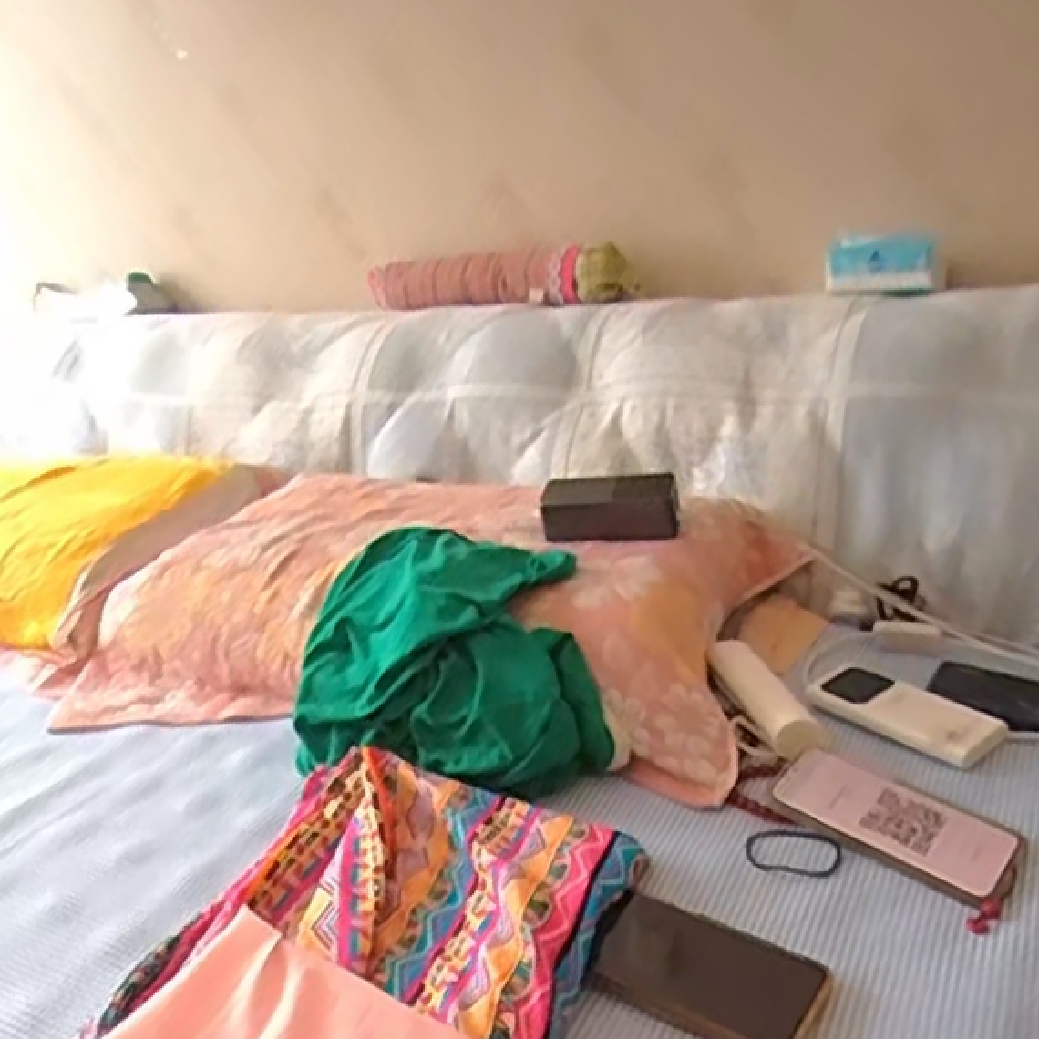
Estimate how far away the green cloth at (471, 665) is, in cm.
87.6
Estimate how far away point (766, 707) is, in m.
0.85
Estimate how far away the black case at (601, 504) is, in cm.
99.0
